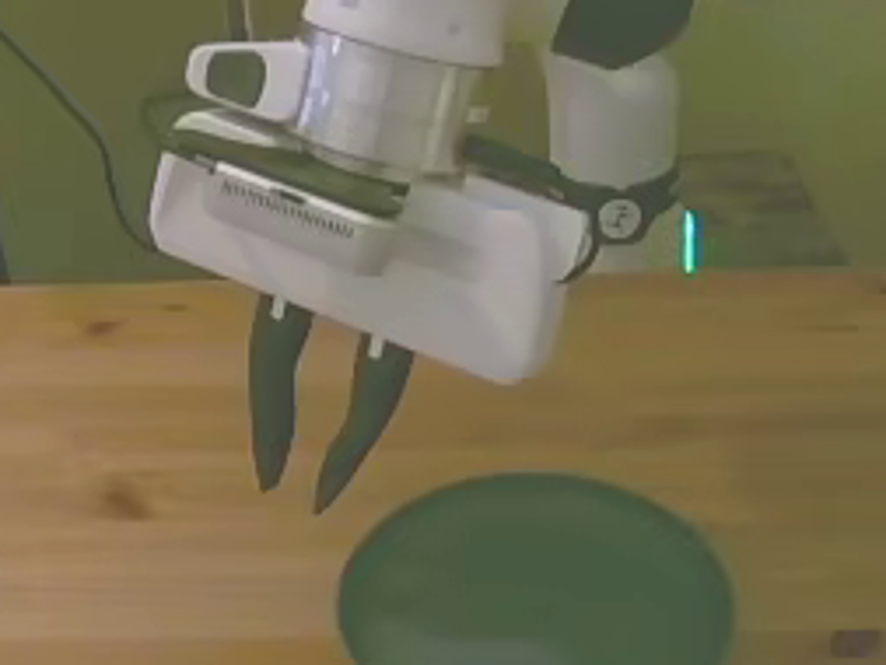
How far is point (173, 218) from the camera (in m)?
0.63
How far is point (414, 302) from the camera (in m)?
0.58
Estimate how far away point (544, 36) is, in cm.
63.2
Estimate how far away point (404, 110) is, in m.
0.55
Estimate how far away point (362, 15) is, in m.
0.54
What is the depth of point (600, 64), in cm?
64.0
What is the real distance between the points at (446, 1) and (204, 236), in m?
0.16
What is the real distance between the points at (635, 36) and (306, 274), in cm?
18.4
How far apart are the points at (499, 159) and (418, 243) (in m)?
0.05
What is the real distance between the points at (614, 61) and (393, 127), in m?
0.14
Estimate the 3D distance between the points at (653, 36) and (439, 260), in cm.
15.1
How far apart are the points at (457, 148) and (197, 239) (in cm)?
13.5
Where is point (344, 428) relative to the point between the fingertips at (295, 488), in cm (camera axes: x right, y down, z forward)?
2.5, -3.0, -3.2
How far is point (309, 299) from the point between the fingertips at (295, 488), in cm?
10.1
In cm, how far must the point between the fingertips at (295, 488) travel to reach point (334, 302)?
10.4
